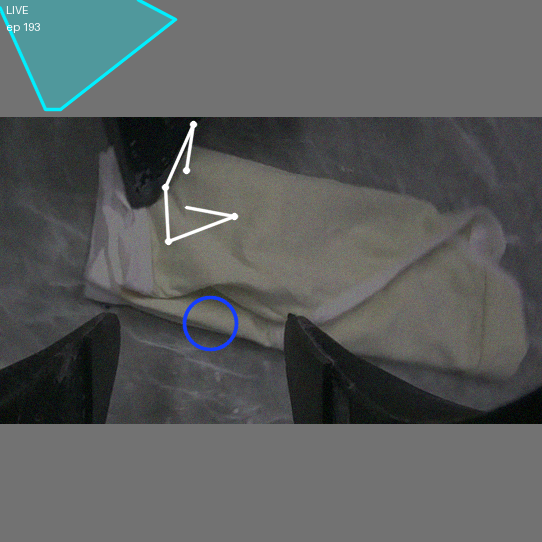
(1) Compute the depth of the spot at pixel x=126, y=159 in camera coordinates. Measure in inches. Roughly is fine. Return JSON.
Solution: {"estimate_in": 7}
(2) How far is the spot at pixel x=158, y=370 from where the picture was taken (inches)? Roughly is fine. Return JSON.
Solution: {"estimate_in": 8}
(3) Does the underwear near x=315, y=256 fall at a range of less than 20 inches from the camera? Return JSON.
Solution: {"estimate": true}
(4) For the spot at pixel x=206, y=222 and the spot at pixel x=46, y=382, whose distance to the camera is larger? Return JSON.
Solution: {"estimate": "spot at pixel x=206, y=222"}
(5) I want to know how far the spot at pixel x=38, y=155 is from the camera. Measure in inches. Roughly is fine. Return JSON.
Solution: {"estimate_in": 8}
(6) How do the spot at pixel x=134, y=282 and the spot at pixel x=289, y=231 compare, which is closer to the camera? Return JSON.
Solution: {"estimate": "spot at pixel x=134, y=282"}
